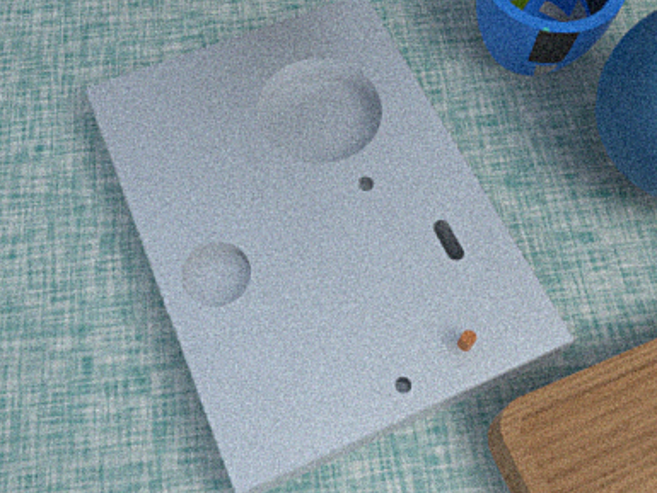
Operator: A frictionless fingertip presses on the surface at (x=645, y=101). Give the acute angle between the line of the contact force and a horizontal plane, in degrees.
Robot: 27
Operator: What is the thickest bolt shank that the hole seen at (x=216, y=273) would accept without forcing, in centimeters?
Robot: 2
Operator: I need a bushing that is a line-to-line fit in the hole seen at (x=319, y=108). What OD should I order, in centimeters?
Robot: 4
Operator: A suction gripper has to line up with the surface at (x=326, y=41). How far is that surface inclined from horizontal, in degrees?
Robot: 0
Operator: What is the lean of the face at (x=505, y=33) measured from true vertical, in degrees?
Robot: 5
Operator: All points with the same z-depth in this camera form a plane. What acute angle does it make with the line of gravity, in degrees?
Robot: 67
